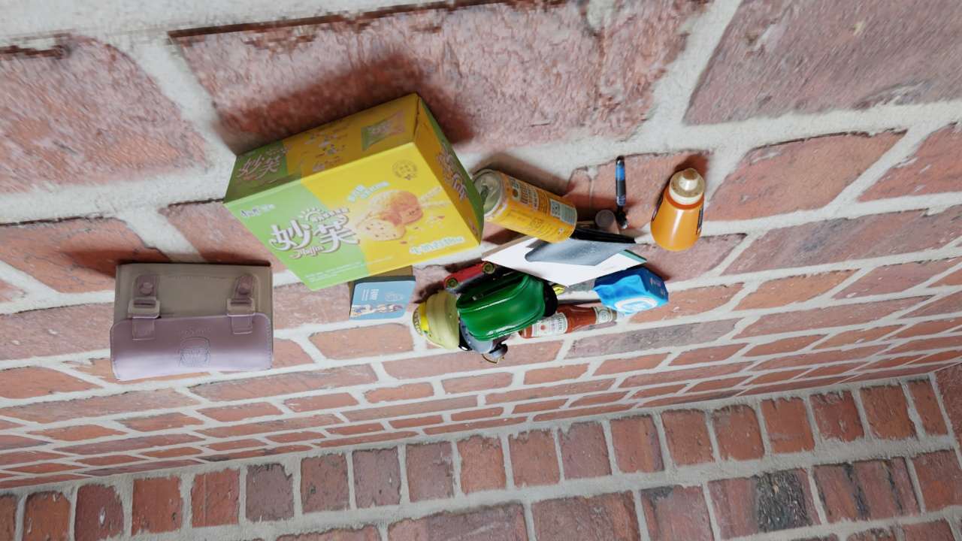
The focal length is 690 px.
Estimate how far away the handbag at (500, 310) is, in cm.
108.4
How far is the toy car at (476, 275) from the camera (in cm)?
105.7
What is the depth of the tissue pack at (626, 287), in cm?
121.2
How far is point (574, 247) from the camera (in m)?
0.923
